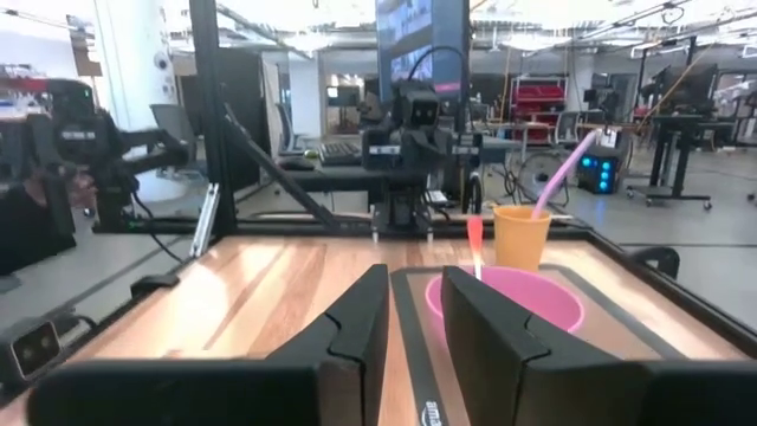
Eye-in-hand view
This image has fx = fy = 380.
[request] I want to know the distance between the gripper fingertips and the pink bowl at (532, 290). Tell me briefly.
[reply] About 361 mm straight-line.
